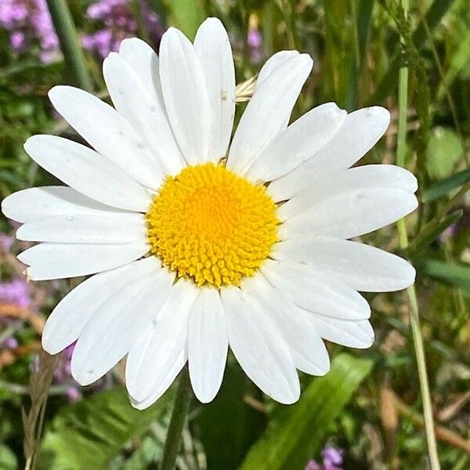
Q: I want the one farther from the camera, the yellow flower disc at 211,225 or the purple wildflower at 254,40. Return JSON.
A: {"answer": "purple wildflower"}
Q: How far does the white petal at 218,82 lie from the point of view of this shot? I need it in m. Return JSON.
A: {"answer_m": 0.16}
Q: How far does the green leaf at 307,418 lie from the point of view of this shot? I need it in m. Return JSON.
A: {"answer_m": 0.18}
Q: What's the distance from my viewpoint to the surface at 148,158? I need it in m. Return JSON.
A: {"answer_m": 0.16}
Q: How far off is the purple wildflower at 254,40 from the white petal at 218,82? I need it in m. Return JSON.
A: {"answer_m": 0.09}
